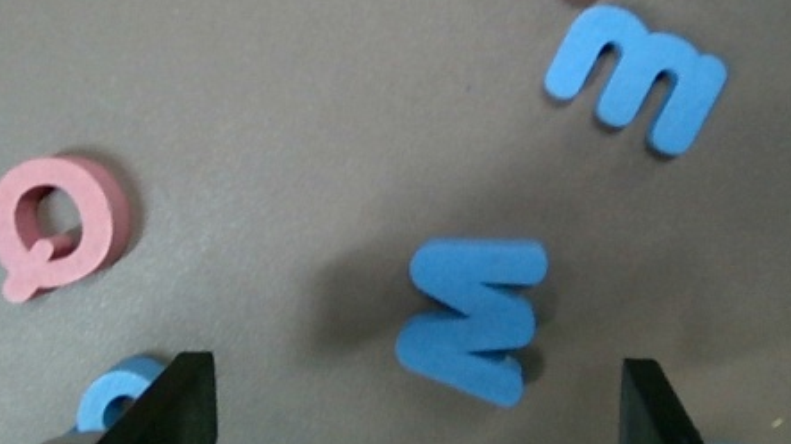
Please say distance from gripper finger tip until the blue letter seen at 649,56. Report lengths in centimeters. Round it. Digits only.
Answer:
9
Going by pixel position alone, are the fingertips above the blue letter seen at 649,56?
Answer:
no
